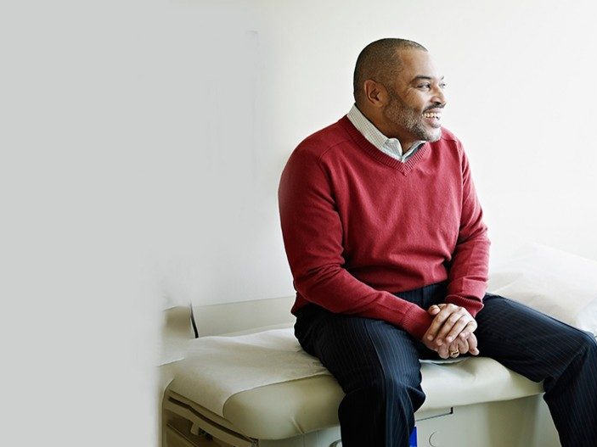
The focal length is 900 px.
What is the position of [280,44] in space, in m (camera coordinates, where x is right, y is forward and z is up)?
(-0.05, 2.33, 0.46)

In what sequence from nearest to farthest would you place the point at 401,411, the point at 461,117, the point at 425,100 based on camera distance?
the point at 401,411 < the point at 425,100 < the point at 461,117

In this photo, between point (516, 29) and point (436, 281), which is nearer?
point (436, 281)

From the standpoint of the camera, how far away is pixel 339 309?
1905 mm

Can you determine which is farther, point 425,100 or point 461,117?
point 461,117

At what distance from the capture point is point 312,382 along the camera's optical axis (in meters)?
1.76

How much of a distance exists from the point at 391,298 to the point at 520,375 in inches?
12.9

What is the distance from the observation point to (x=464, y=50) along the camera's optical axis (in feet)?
8.63

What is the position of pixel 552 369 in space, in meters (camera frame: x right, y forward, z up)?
(0.54, 1.90, -0.31)

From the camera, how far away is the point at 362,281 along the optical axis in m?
1.99

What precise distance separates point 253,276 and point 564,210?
1161mm

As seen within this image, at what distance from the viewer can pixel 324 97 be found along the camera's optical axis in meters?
2.40

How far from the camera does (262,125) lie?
87.6 inches

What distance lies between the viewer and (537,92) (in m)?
2.79

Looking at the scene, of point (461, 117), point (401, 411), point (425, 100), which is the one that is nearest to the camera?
point (401, 411)

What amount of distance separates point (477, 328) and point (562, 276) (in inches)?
15.2

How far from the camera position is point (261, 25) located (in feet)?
7.58

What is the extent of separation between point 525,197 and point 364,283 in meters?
1.05

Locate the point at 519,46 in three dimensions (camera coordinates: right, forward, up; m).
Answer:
(0.68, 2.74, 0.54)

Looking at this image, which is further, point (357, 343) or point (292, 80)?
point (292, 80)

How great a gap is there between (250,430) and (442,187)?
0.75 m

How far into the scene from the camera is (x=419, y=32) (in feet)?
8.35

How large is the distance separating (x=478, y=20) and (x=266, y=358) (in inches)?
50.9
